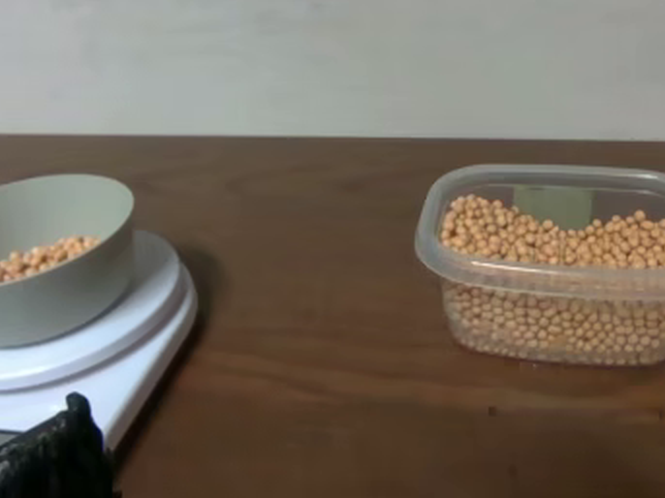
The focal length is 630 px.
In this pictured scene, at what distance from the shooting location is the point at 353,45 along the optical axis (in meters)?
0.58

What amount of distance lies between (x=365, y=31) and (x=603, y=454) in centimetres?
42.3

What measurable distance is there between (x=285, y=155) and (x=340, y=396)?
1.072ft

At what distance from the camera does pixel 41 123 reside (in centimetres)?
70.1

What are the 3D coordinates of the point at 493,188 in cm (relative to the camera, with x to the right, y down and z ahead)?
(9.9, -3.7, 37.6)

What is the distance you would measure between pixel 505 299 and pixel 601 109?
0.34m

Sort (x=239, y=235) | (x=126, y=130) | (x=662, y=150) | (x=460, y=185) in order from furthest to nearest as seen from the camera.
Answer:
(x=126, y=130), (x=662, y=150), (x=239, y=235), (x=460, y=185)

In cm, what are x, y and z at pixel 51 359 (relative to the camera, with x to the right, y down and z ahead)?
(-13.8, 5.5, 33.2)

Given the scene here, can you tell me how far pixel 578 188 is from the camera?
0.37 meters

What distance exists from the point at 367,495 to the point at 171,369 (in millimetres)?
145

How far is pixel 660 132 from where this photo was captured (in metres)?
0.56

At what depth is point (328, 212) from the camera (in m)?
0.51

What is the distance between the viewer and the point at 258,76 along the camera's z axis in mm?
617

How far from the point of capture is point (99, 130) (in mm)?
691

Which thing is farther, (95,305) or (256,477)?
(95,305)

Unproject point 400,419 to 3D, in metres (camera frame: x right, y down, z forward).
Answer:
(0.035, 0.086, 0.317)

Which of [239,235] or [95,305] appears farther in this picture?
[239,235]

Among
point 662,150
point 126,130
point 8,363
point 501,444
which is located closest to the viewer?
point 501,444

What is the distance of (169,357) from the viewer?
1.177 ft

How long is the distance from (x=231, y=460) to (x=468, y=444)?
0.11m

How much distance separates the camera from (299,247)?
46.8cm

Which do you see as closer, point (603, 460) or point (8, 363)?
point (603, 460)

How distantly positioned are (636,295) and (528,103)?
33.8 cm
